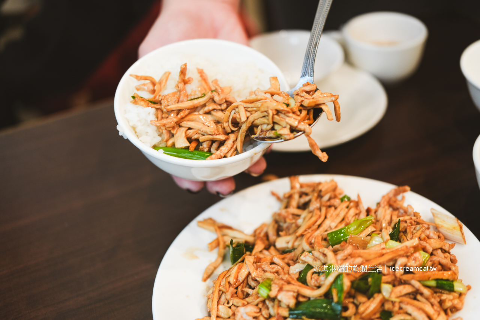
range to the onion slice ... 0.314 m.
width of the onion slice in scene ... 0.015 m.
the green onion piece at (x=184, y=152) overall length ... 0.042 m.
